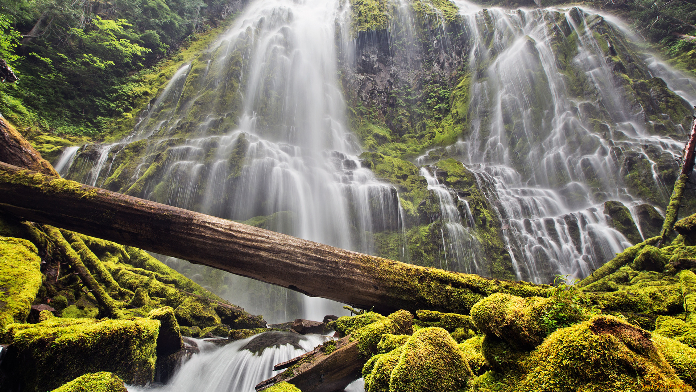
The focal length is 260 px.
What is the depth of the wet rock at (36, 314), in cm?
314.1
